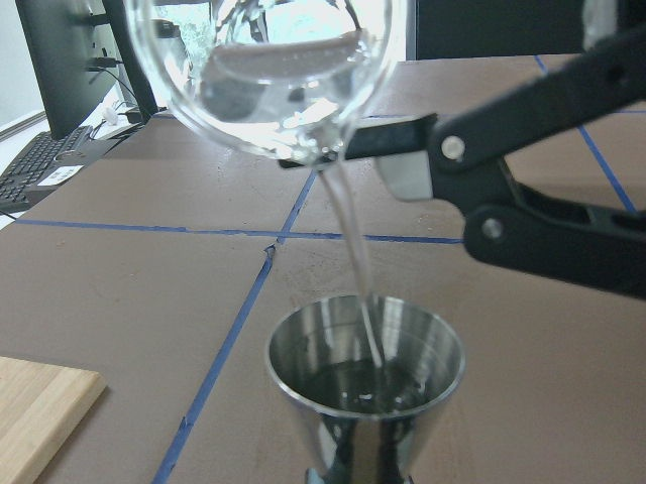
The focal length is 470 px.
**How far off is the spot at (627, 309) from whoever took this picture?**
41.3 cm

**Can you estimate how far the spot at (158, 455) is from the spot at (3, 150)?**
118.1 cm

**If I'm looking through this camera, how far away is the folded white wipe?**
not in the image

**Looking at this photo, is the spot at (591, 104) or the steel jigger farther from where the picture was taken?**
the steel jigger

